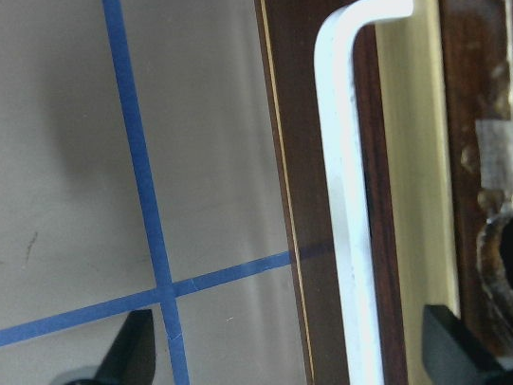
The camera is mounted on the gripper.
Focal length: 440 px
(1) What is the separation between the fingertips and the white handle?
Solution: 9.0 cm
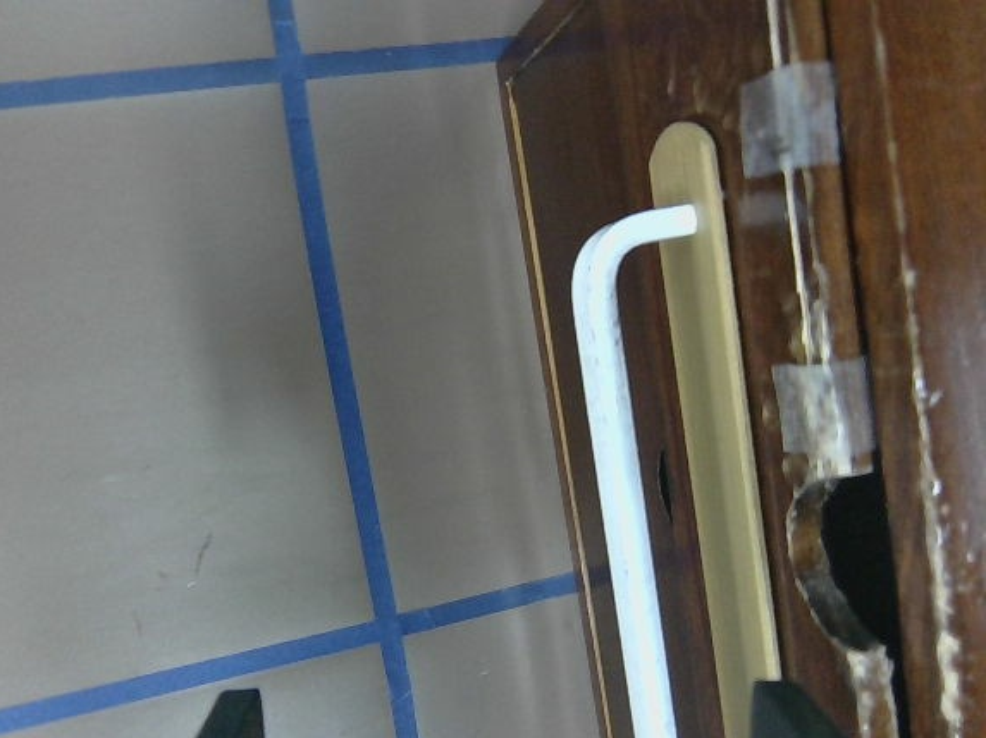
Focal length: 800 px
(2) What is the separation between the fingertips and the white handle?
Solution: 6.7 cm
